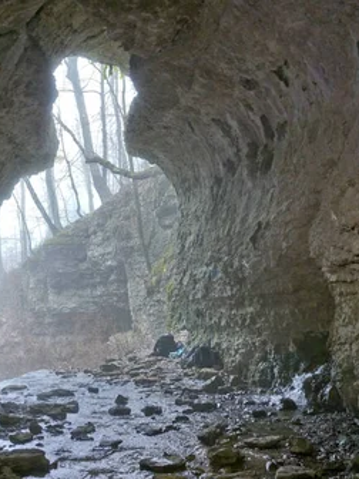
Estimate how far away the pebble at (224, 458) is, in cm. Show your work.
Opposite edges: (207, 458), (244, 456)
True span ≈ 35.2 cm
Span in pixels = √((244 − 207)² + (458 − 456)²) = 37 px
Focal length ≈ 480 px
Depth = focal length × true span / span in pixels = 480 × 35.2 / 37 = 456.6 cm
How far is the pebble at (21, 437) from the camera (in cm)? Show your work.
Opposite edges: (8, 439), (34, 434)
True span ≈ 30.9 cm
Span in pixels = √((34 − 8)² + (439 − 434)²) = 26 px
Depth = focal length × true span / span in pixels = 480 × 30.9 / 26 = 570.5 cm
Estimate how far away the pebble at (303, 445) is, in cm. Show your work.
Opposite edges: (288, 446), (314, 446)
True span ≈ 26.0 cm
Span in pixels = 314 − 288 = 26 px
Depth = focal length × true span / span in pixels = 480 × 26.0 / 26 = 480.0 cm
